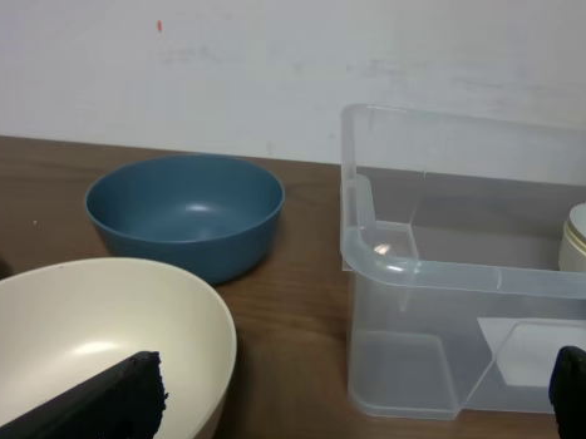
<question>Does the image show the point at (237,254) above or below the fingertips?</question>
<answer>Above.</answer>
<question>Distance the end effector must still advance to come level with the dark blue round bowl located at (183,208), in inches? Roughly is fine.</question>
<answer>13 inches.</answer>
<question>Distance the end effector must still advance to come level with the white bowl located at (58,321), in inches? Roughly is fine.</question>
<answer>6 inches.</answer>
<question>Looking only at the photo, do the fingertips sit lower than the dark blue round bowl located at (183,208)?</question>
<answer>Yes.</answer>
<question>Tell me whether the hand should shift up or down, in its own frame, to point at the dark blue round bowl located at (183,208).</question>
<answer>Down.</answer>
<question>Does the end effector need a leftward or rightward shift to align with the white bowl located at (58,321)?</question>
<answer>Left.</answer>
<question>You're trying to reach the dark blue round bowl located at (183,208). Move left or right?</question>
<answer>Left.</answer>
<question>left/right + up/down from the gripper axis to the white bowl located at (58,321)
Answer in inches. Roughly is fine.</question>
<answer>8 inches to the left, 4 inches down.</answer>
